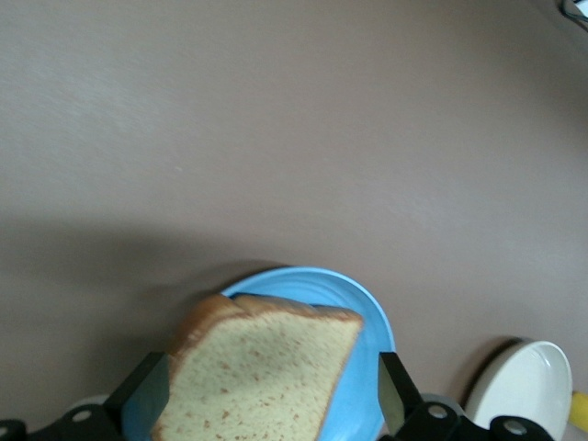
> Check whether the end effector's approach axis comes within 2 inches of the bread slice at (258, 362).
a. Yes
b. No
a.
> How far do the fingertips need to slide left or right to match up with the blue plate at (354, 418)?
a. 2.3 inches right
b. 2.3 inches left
a.
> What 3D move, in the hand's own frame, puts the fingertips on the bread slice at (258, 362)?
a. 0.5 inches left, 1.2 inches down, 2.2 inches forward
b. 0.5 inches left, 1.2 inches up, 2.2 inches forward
a.
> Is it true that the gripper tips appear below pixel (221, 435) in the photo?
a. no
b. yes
a.
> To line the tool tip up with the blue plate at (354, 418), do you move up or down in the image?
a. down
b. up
a.
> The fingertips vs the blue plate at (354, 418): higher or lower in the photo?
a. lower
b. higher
b.
